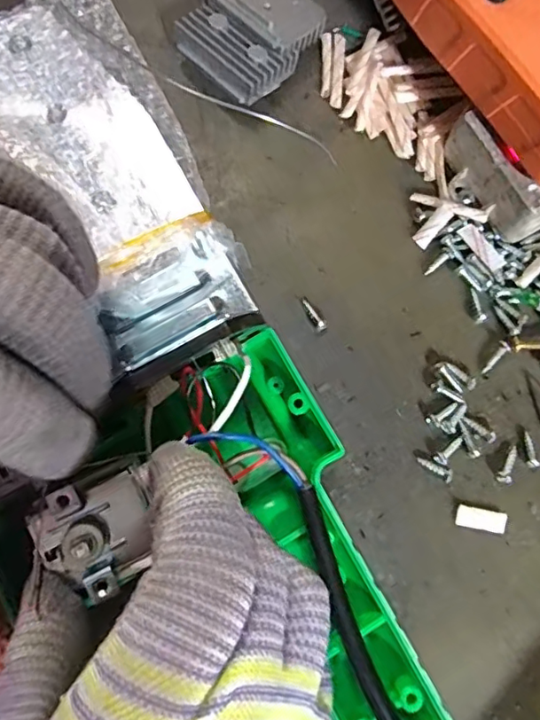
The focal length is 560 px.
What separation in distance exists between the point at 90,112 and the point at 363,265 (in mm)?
121

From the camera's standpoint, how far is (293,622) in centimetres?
15.3

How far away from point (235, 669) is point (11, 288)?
94 millimetres

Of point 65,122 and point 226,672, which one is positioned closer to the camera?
point 226,672

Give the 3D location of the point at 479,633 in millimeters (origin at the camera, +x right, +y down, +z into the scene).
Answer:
(75, 97, 212)

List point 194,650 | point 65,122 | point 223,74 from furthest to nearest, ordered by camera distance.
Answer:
1. point 223,74
2. point 65,122
3. point 194,650

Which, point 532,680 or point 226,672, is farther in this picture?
point 532,680

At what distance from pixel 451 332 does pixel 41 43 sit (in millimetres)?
197

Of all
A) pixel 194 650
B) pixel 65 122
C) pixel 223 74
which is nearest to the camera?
pixel 194 650

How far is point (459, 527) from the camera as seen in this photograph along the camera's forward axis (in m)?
0.217

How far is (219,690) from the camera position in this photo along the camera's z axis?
124mm

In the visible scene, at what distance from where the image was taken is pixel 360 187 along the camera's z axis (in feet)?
0.771

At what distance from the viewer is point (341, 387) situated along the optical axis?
0.738 feet

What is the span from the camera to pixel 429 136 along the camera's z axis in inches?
9.10

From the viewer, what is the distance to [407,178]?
23.4 centimetres

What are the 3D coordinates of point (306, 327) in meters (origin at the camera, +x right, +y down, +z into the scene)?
(0.015, -0.014, 0.227)

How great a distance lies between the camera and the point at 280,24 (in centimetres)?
22.4

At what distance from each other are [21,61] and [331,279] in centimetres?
14.7

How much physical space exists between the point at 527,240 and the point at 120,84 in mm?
173

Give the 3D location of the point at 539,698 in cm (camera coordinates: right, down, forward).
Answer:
(9.5, 11.8, 21.0)

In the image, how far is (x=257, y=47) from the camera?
22.3 cm

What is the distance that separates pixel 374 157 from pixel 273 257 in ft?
0.210

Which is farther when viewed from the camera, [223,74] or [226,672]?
[223,74]
